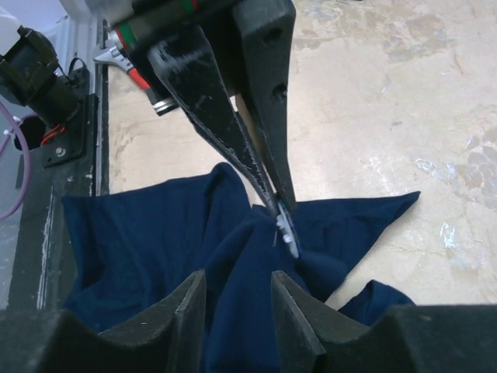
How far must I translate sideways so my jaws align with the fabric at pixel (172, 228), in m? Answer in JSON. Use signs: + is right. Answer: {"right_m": -0.078}
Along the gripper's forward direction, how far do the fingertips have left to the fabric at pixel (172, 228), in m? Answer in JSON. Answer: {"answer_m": 0.180}
